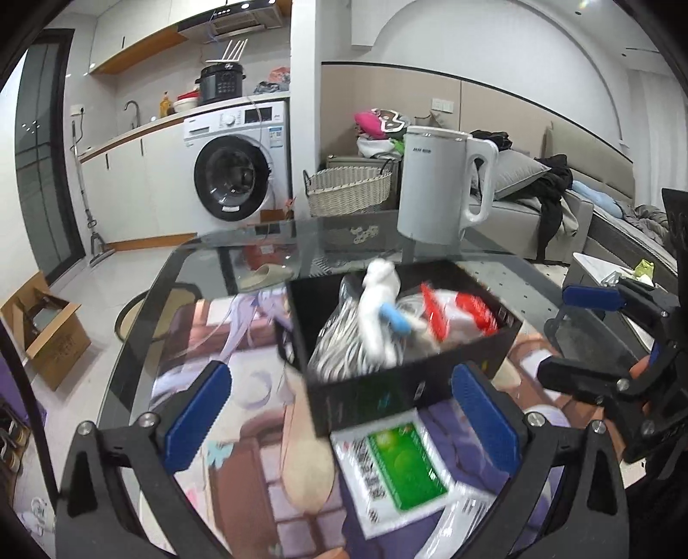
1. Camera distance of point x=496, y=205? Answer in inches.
Depth: 47.4 inches.
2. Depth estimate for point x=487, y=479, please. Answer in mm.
Roughly 136 millimetres.
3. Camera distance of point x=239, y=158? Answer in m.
Point x=239, y=158 sits about 1.247 metres away.
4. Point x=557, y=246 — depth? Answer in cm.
Estimated at 129.0 centimetres.
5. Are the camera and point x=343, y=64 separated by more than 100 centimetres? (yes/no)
Yes.
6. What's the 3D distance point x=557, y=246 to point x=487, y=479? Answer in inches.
Close to 70.2 inches.
